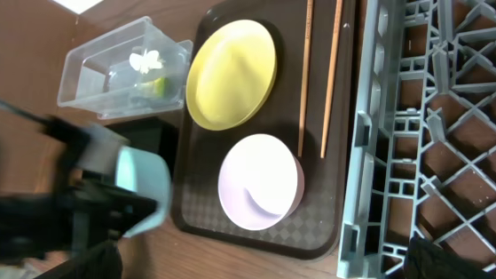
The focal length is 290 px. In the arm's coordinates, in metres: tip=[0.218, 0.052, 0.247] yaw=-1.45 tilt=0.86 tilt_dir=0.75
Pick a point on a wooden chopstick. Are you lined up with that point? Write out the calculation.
Wooden chopstick: pixel (334, 67)
Spot straight below the gripper: (396, 238)
Error right in the image ≈ -0.052 m
Error up in the image ≈ 0.212 m
Image right, in the arm's axes = (cos(yaw), sin(yaw)) = (cos(-1.45), sin(-1.45)) = (0.121, -0.993)
Image up, in the arm's axes = (-sin(yaw), cos(yaw)) = (0.993, 0.121)
Move = error right * image right + error up * image up = -0.052 * (0.121, -0.993) + 0.212 * (0.993, 0.121) = (0.204, 0.077) m
New position = tip + move = (0.218, 0.052) + (0.204, 0.077) = (0.422, 0.129) m
Length of the move = sqrt(0.204^2 + 0.077^2) = 0.218 m
Lined up (within 0.02 m)? 0.218 >= 0.02, so no
